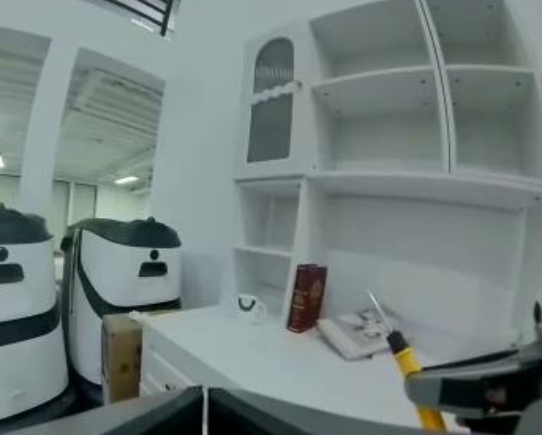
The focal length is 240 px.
what's the real distance the spot at pixel <228, 75> to the spot at pixel <277, 249>
(in inches) Just the number. -> 48.7
Tell me the distance between the camera and the spot at pixel <229, 89>. (in inches) Just the number. -> 57.7
Answer this for the image: the spot at pixel <122, 296> closer to the camera than the spot at pixel <356, 412>? (Y/N) -> N.
